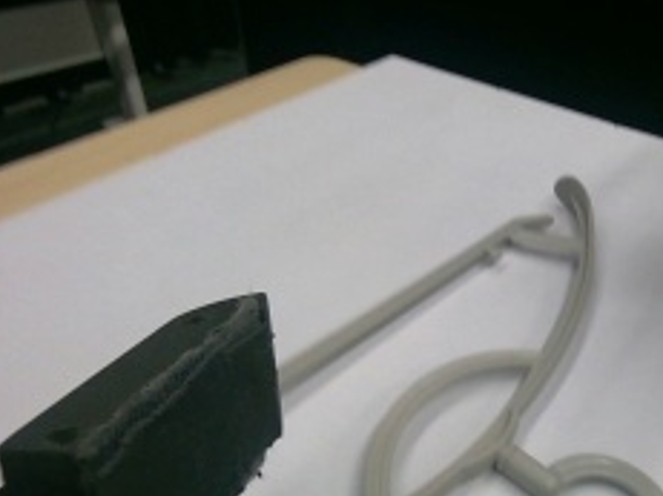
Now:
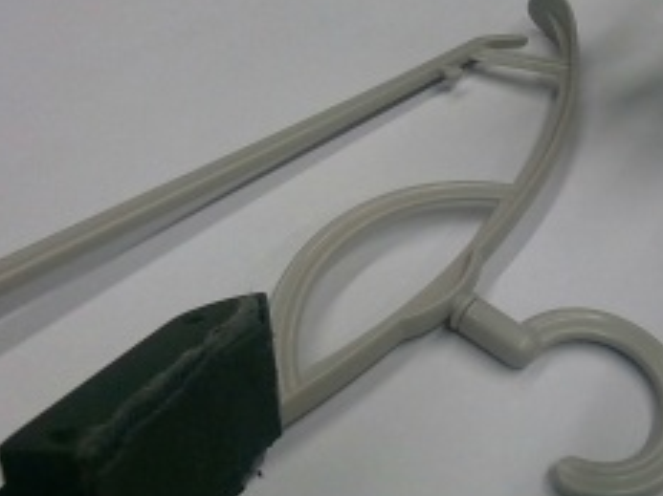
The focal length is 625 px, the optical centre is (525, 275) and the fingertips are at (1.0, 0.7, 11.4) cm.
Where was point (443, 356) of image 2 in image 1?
[491, 493]
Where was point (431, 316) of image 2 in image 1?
[483, 461]
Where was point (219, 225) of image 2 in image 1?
[325, 389]
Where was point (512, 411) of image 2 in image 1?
out of view
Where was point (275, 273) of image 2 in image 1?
[367, 428]
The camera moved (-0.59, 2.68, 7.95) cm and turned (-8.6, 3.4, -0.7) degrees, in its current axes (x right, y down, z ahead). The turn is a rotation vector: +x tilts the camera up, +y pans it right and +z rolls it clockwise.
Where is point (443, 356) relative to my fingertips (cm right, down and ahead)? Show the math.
In image 1: (491, 493)
Lens distortion: small
With the camera's turn undone = (491, 493) rotated by (8.6, -3.4, 0.7) degrees = (454, 392)
Disparity in y = 392 - 356 = 36 px
Pixels from centre = 392 - 275 = 117 px
Depth = (focal length * move down - pixels from centre * move ahead) / disparity = (625 * 2.68 - 117 * 7.95) / 36 = (1675 - 930.15) / 36 = 744.85 / 36 = 20.7 cm
Right of the camera = (x - centre x) * depth / focal length = (443 - 525) * 20.7 / 625 = -2.7 cm
Down from the camera = (y - centre y) * depth / focal length = (356 - 275) * 20.7 / 625 = 2.7 cm
From the fingertips = (right, down, depth) - fingertips = (-2.7, 2.7, 20.7) - (1.0, 0.7, 11.4) = (-3.7, 2.0, 9.3) cm
Is that point where the fingertips would close? no
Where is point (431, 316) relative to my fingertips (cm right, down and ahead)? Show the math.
In image 1: (483, 461)
Lens distortion: small
With the camera's turn undone = (483, 461) rotated by (8.6, -3.4, 0.7) degrees = (446, 363)
Disparity in y = 363 - 316 = 47 px
Pixels from centre = 363 - 275 = 88 px
Depth = (focal length * move down - pixels from centre * move ahead) / disparity = (625 * 2.68 - 88 * 7.95) / 47 = (1675 - 699.6) / 47 = 975.4 / 47 = 20.8 cm
Right of the camera = (x - centre x) * depth / focal length = (431 - 525) * 20.8 / 625 = -3.1 cm
Down from the camera = (y - centre y) * depth / focal length = (316 - 275) * 20.8 / 625 = 1.4 cm
From the fingertips = (right, down, depth) - fingertips = (-3.1, 1.4, 20.8) - (1.0, 0.7, 11.4) = (-4.1, 0.7, 9.4) cm
Is that point where the fingertips would close? no
